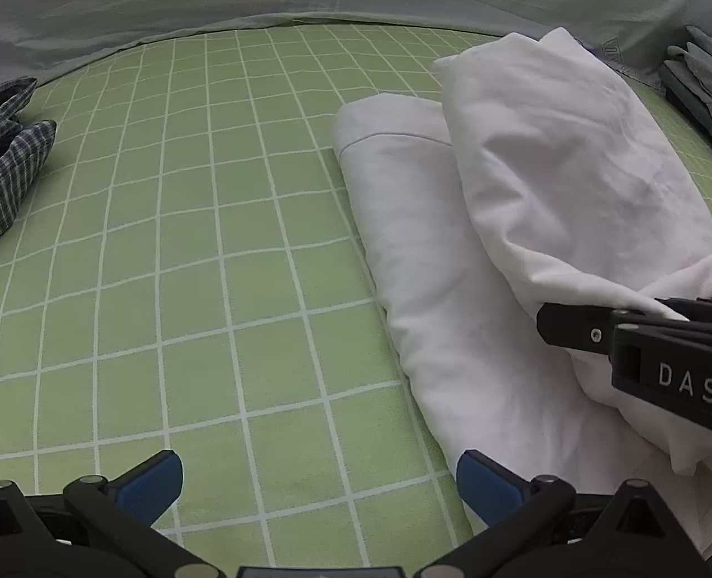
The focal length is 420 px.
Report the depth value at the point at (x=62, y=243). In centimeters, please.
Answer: 22.9 cm.
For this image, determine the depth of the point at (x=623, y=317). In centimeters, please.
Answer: 11.9 cm.
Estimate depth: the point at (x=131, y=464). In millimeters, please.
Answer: 157 mm.
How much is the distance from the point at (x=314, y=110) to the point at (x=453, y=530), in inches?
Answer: 12.6 in.
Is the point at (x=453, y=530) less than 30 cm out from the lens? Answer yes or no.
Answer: Yes.
